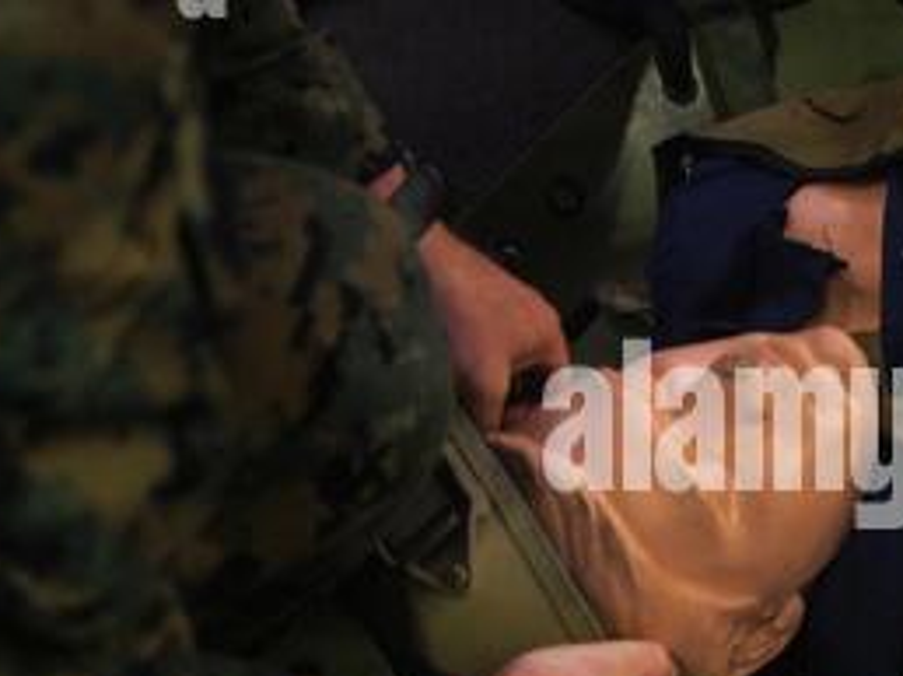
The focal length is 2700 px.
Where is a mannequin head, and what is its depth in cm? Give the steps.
Location: (705, 530)
Edges: (603, 618), (859, 352)
Size in the image = sqrt((859 - 603)^2 + (618 - 352)^2) = 369 px
Real size ≈ 19.5 cm
Distance = focal length * real size / size in the image = 2700 * 19.5 / 369 = 142.7 cm
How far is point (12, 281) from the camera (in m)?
0.98
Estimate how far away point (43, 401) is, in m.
0.99
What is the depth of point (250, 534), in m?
1.22
